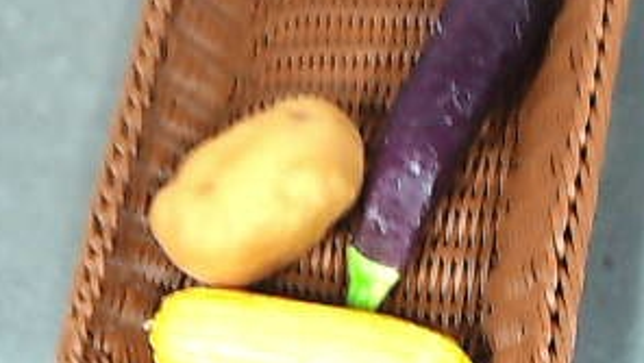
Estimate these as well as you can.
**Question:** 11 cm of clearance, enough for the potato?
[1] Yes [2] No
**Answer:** 1

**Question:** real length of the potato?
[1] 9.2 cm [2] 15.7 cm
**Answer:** 1

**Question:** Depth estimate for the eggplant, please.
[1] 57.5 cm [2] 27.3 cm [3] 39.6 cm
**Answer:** 3

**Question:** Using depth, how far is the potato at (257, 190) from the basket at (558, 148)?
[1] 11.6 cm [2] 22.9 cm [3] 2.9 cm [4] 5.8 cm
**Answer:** 1

